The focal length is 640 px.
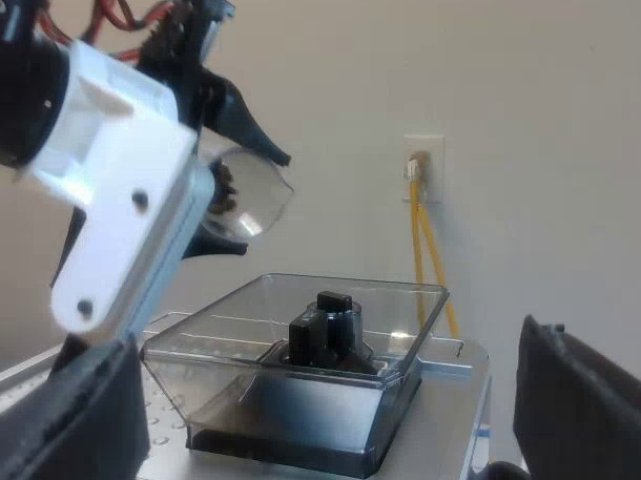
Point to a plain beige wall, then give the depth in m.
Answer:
(551, 143), 1.017 m

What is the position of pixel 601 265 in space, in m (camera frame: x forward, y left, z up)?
(1.025, -0.448, -0.040)

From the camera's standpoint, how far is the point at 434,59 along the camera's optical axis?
3.454 ft

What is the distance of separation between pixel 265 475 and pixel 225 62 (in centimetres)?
98.9

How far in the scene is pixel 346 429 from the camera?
11.56 inches

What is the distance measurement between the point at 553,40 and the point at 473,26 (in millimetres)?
123

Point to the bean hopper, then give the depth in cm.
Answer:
(246, 395), 30.8 cm

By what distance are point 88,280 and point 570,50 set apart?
92.5cm

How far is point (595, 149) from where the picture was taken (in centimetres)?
99.7

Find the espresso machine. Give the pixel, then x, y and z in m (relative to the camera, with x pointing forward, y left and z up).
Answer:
(446, 405), at (0.371, -0.073, -0.096)

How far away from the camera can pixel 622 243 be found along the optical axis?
1.01 meters

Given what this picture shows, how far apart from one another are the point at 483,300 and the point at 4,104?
3.144ft

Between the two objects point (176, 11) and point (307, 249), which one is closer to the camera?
point (176, 11)

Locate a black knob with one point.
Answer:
[321,327]

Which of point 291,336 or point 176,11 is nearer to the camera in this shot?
point 176,11

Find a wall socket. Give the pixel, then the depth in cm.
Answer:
(425,169), 109.1 cm

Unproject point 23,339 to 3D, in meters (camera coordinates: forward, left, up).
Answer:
(1.468, 0.670, -0.226)

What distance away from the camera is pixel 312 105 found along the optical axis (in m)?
1.14

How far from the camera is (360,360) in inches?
14.75

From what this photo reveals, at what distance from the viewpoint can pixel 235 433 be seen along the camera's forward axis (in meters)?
0.32

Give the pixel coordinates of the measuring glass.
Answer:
[251,202]

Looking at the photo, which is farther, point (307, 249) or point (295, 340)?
point (307, 249)

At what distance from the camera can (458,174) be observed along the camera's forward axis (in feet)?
3.53
